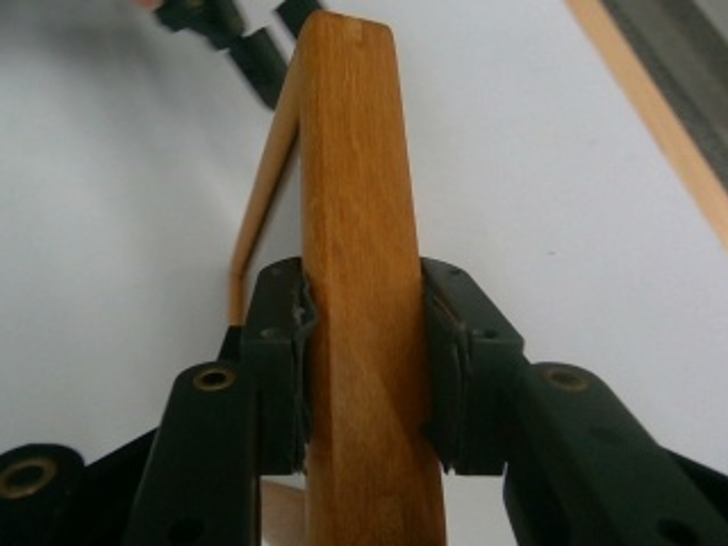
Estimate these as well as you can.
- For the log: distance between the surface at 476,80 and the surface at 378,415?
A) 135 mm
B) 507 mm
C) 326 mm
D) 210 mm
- C
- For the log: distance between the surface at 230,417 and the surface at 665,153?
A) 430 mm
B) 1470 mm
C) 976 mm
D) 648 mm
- A
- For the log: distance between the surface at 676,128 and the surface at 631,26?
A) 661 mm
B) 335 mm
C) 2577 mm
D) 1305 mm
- D
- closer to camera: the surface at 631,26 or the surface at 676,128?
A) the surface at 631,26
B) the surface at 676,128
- B
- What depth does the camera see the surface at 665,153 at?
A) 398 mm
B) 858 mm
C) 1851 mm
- A
